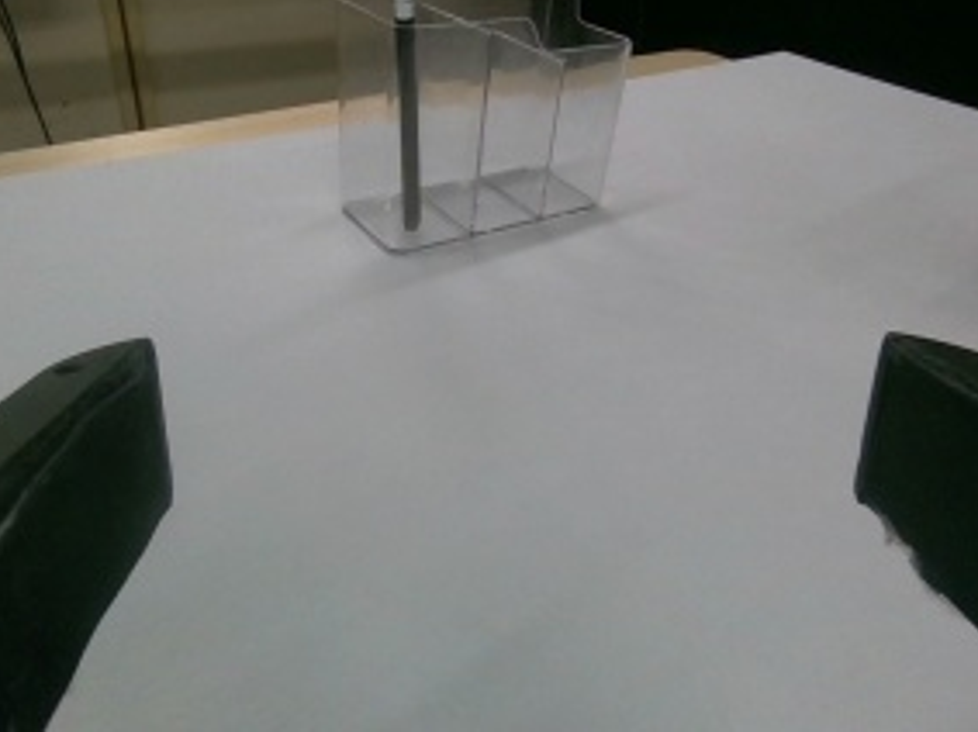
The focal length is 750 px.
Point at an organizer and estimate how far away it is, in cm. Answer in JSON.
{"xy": [516, 67], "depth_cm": 31.7}
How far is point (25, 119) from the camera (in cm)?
130.3
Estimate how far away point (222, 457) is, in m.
0.229
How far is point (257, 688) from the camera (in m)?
0.169
